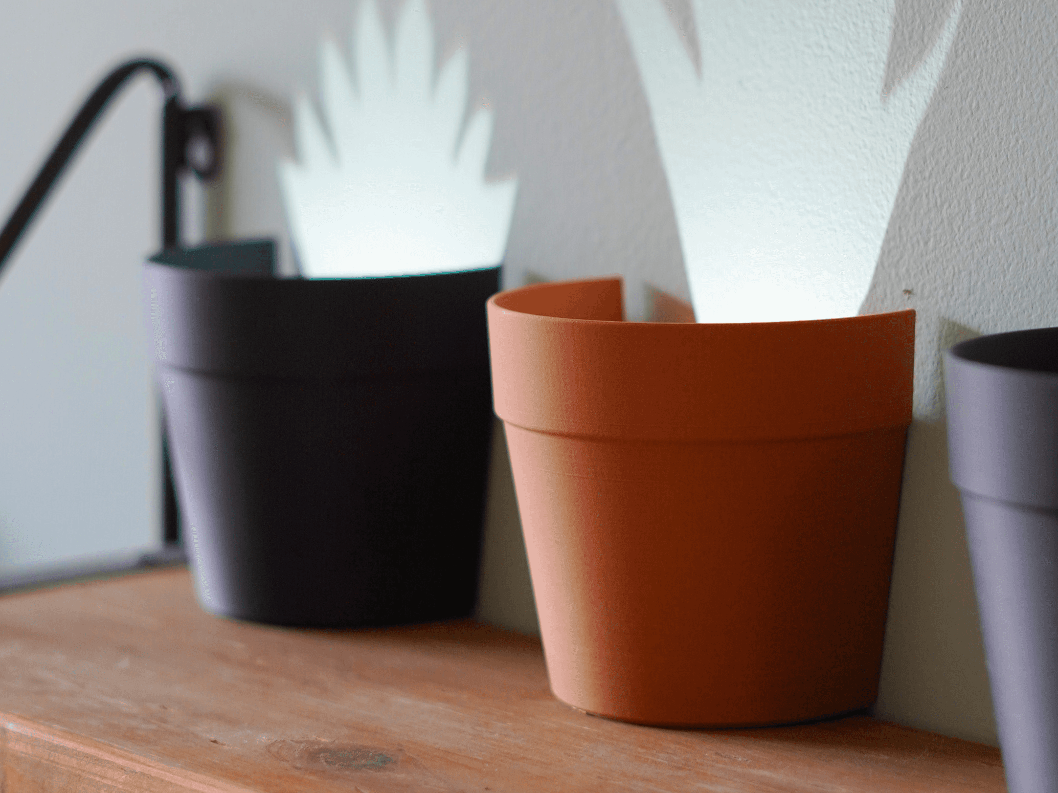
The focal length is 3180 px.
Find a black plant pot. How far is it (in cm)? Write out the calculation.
Pixel: (323, 435)
Edges: (233, 242), (416, 621)
Apparent span = sqrt((416 - 233)^2 + (621 - 242)^2) = 421 px
Physical span: about 13.6 cm
Distance from the camera = focal length * physical span / apparent span = 3180 * 13.6 / 421 = 102.7 cm
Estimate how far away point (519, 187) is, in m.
1.039
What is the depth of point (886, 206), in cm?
92.1
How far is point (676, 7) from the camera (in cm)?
97.7
